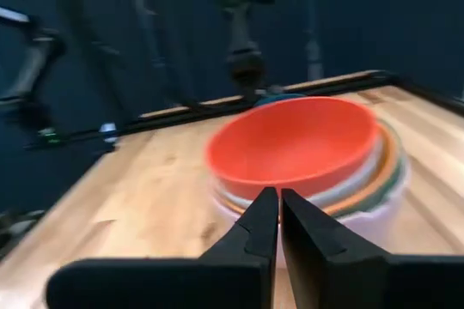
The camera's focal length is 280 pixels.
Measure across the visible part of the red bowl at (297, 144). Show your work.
True span ≈ 14.0 cm
Opposite edges: (207, 152), (375, 142)
Span in the image = √((375 − 207)² + (152 − 142)²) = 168 px
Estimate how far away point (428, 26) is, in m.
1.490
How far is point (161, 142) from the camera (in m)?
0.667
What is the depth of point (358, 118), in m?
0.251
